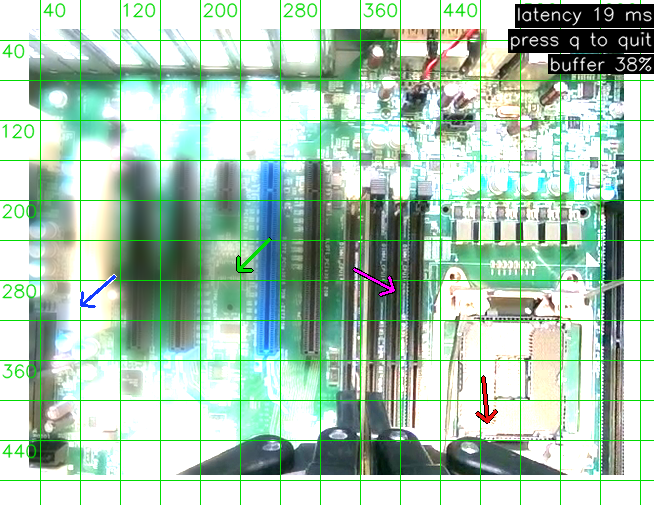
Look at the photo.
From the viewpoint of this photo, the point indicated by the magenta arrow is 19.0 cm away.
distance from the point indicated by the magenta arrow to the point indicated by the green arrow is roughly 7.5 cm
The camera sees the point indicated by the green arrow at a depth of 19.5 cm.
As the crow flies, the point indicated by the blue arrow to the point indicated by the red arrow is 19.6 cm.
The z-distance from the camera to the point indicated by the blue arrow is 17.9 cm.
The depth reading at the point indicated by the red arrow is 19.0 cm.
